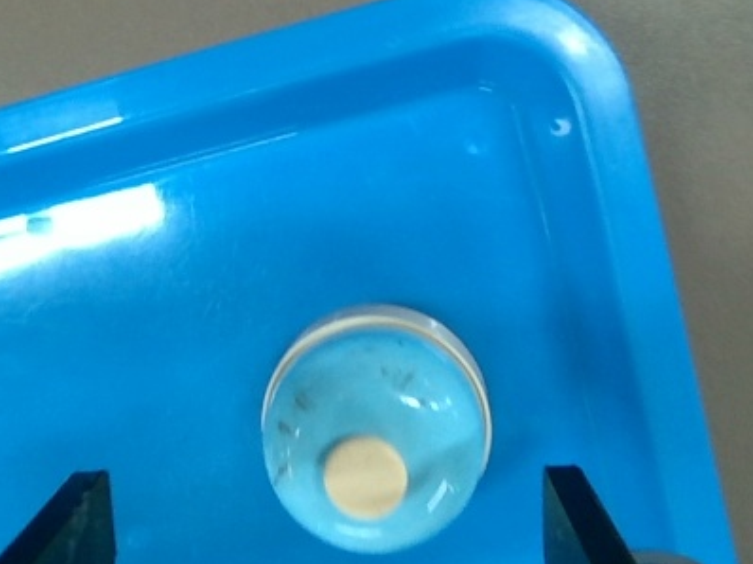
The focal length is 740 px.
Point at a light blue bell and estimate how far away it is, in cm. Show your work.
Position in the image: (373, 428)
Edges: (377, 305), (377, 553)
Size in the image = 553 - 305 = 248 px
Actual size ≈ 6.5 cm
Depth = focal length * actual size / size in the image = 740 * 6.5 / 248 = 19.4 cm
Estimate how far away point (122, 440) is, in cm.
22.5
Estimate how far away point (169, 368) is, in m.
0.222
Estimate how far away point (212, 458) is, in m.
0.224
